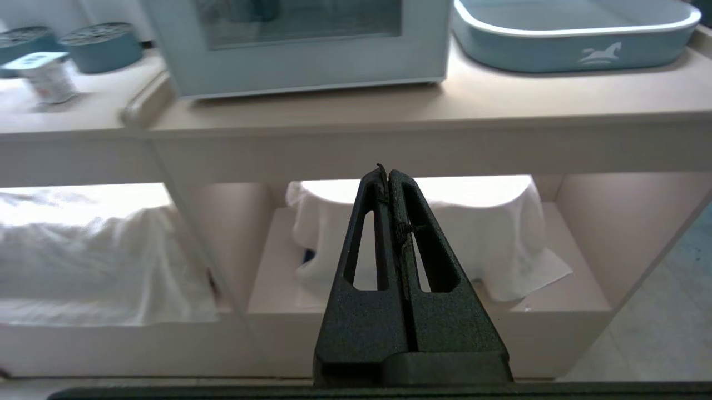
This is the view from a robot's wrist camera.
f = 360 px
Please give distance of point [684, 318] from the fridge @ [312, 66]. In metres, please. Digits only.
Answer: 1.461
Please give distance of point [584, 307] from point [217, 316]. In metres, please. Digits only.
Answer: 0.835
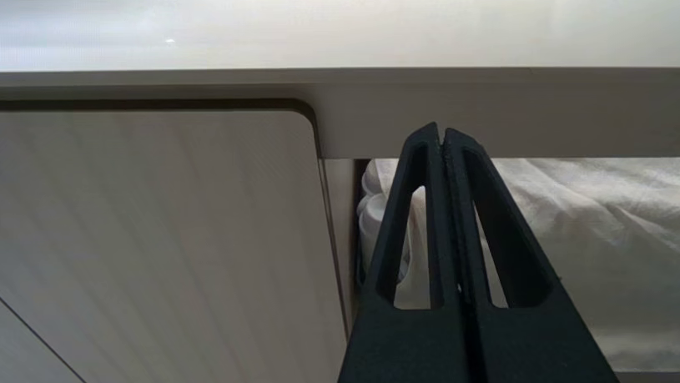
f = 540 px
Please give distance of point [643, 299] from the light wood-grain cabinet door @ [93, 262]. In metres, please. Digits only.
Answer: 0.715
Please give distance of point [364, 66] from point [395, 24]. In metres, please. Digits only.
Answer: 0.067
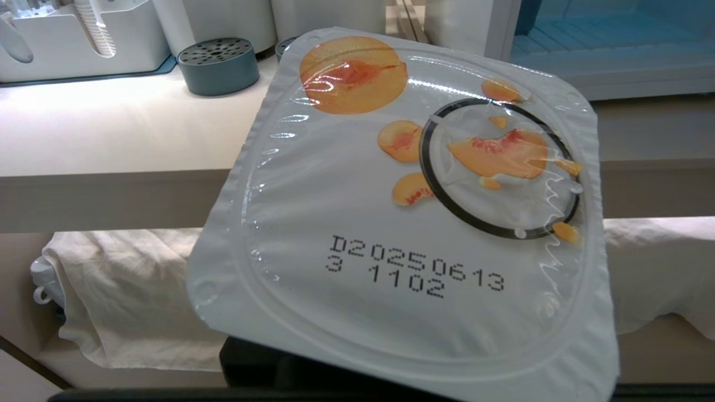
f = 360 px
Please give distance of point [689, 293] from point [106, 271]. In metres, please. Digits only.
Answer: 1.194
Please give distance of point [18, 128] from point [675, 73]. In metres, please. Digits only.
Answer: 0.895
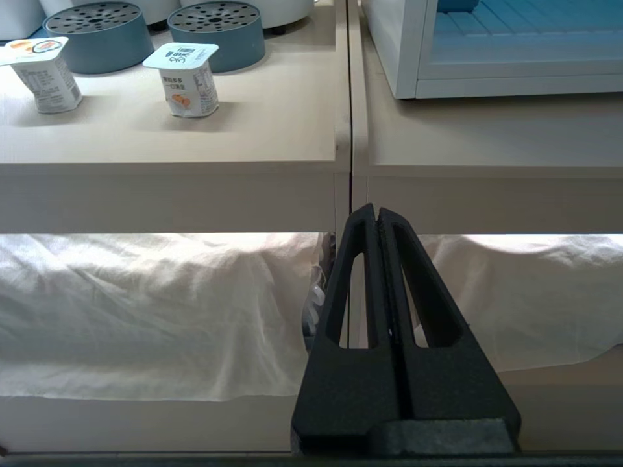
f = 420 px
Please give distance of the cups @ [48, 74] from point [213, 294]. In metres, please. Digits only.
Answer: 0.394
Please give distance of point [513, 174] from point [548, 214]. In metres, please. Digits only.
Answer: 0.077
